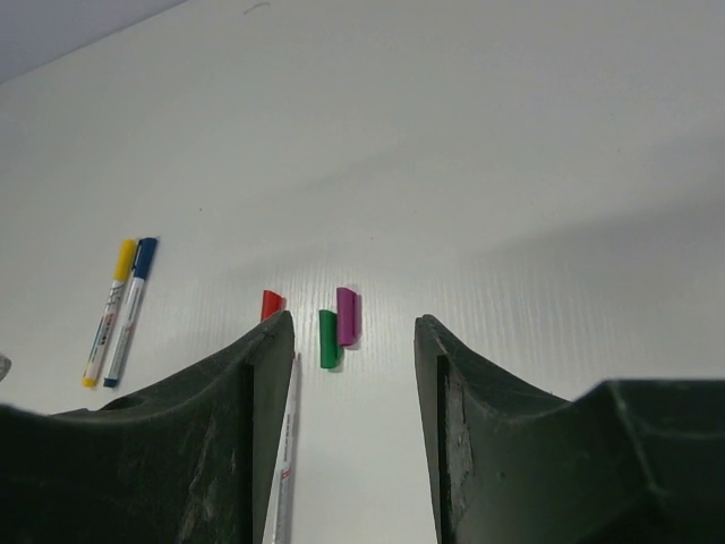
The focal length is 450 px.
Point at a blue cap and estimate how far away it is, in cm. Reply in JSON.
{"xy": [147, 246], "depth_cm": 42.5}
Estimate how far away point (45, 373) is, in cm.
42.9
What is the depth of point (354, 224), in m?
0.349
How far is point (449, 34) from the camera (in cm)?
37.8
